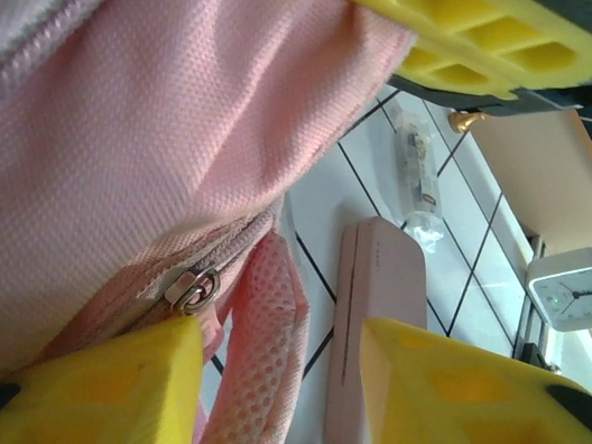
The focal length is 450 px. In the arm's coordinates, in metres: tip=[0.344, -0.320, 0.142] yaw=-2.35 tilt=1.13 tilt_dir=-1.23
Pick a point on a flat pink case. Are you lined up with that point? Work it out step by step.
Flat pink case: at (386, 276)
Where the gripper would land if lowered vertically: (262, 341)
Gap right in the image ≈ 0.194 m
Gap up in the image ≈ 0.070 m
Image right, in the arm's axes = (cos(yaw), sin(yaw)) = (cos(-2.35), sin(-2.35)) = (-0.703, -0.711)
Image up, in the arm's axes = (-sin(yaw), cos(yaw)) = (0.711, -0.703)
Move = gap right * image right + gap up * image up = 0.194 * (-0.703, -0.711) + 0.070 * (0.711, -0.703) = (-0.087, -0.187) m
Target = tip + move = (0.344, -0.320) + (-0.087, -0.187) = (0.257, -0.507) m
Length of the move = sqrt((-0.087)^2 + (-0.187)^2) = 0.206 m
Lined up (within 0.02 m)? 0.206 >= 0.02, so no
